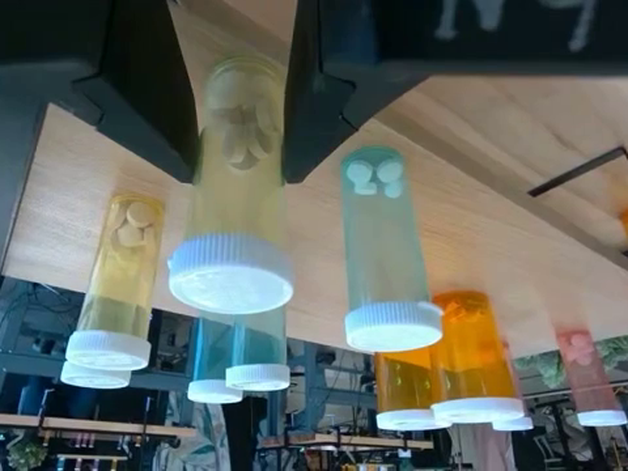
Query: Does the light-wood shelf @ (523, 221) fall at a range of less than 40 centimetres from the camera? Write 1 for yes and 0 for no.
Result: 1
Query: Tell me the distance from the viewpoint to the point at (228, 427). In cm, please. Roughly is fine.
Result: Approximately 500 centimetres.
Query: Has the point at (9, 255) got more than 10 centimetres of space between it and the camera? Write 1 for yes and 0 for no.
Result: 1
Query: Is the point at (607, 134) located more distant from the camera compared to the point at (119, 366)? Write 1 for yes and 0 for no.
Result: 1
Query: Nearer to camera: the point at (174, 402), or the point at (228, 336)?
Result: The point at (228, 336).
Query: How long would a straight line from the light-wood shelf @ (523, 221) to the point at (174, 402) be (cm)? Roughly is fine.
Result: Approximately 357 centimetres.
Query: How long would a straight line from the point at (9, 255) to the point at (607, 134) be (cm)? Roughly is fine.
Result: Approximately 43 centimetres.
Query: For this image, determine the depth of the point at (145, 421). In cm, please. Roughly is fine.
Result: Approximately 308 centimetres.
